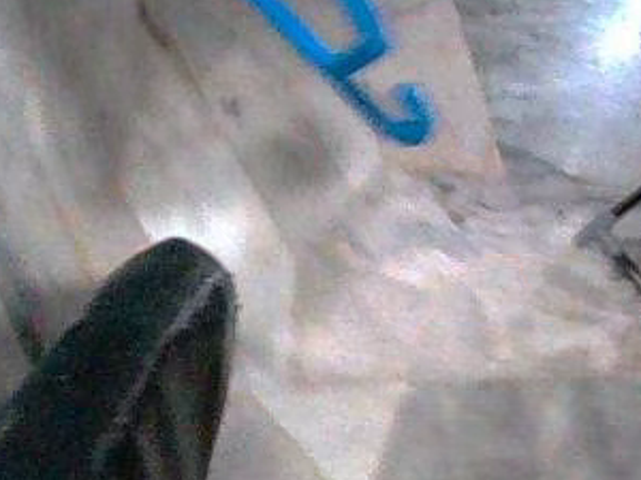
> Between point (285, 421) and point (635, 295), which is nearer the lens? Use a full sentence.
When point (635, 295) and point (285, 421) are compared by distance to the camera, the closer is point (285, 421).
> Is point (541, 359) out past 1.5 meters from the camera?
No.
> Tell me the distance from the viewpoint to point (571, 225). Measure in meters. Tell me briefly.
Point (571, 225) is at a depth of 1.216 meters.
